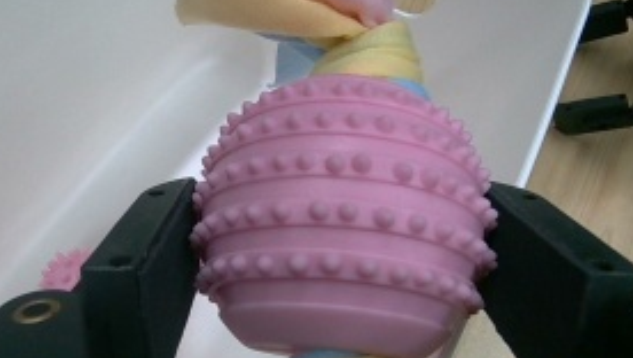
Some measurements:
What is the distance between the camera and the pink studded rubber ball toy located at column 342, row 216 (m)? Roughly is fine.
It's about 0.06 meters away.
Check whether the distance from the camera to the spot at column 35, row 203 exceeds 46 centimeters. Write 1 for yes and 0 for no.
0
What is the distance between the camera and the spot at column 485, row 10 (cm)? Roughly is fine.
About 20 centimeters.
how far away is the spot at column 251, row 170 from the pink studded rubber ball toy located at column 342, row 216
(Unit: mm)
I get 15 millimeters.
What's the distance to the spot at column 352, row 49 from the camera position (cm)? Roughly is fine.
Roughly 9 centimeters.
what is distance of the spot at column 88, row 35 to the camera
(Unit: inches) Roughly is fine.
8 inches, roughly.
